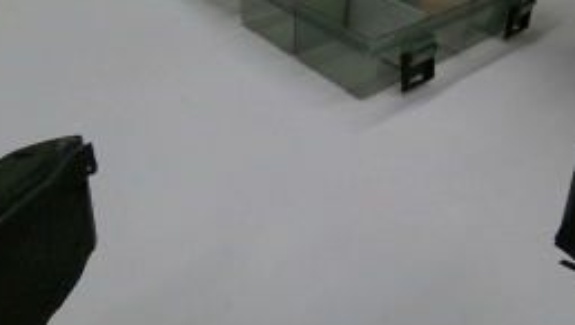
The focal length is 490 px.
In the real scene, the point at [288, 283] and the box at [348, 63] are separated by 5.9 inches, point to point.
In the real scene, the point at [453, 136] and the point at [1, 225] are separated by 9.5 inches, point to point.
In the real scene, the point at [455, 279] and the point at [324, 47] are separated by 6.5 inches, point to point.
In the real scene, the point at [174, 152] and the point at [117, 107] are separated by 2.2 inches, point to point.
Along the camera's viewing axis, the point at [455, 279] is 7.7 inches out.
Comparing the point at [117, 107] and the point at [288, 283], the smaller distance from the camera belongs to the point at [288, 283].
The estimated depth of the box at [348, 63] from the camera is 11.4 inches.
